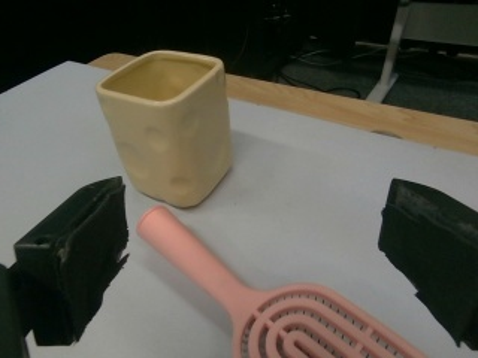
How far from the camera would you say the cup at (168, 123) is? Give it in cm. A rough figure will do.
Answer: 23 centimetres
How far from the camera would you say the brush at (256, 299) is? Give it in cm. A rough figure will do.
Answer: 20 centimetres
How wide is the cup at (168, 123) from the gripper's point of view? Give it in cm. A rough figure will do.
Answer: 10 centimetres
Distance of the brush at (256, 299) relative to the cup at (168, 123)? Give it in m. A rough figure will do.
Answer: 0.13 metres
